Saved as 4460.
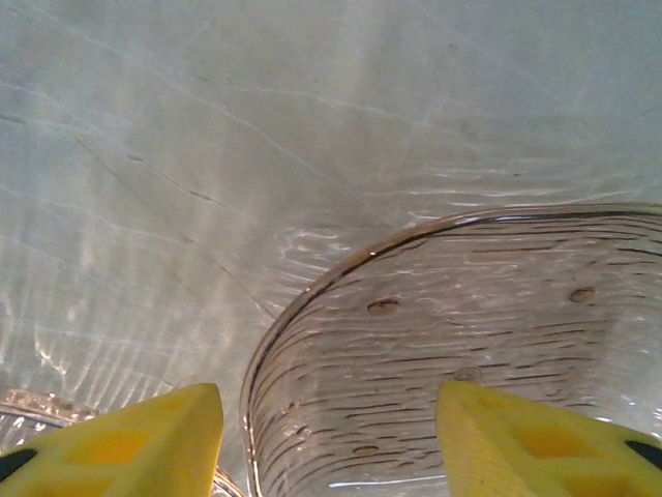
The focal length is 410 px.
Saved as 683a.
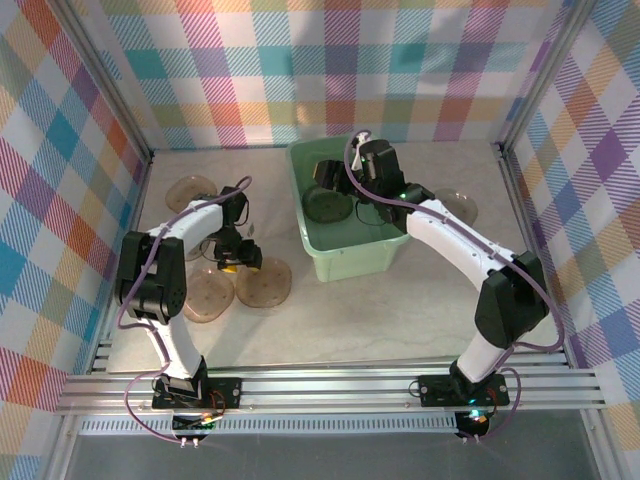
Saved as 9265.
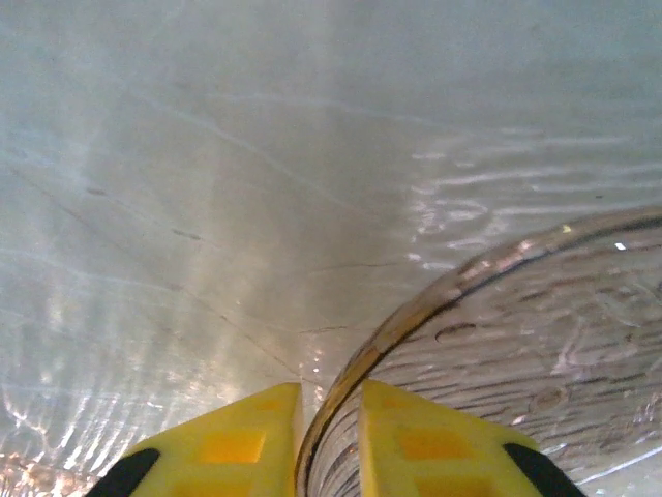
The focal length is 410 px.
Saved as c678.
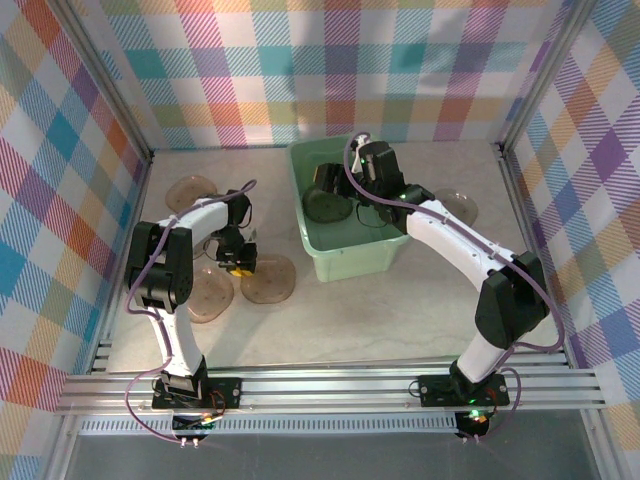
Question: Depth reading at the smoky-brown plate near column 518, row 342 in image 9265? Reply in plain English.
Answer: 96 mm, roughly.

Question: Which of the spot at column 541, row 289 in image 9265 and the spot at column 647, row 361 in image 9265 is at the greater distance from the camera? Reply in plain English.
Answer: That's the spot at column 647, row 361 in image 9265.

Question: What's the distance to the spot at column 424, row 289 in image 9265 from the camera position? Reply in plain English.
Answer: About 83 mm.

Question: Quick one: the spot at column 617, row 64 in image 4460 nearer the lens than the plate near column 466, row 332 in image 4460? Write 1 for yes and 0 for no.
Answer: 1

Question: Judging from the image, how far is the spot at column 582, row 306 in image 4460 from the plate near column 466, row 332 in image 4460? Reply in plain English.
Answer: It comes to 39 mm.

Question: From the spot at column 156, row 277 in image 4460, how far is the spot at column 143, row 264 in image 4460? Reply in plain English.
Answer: I'd say 5 mm.

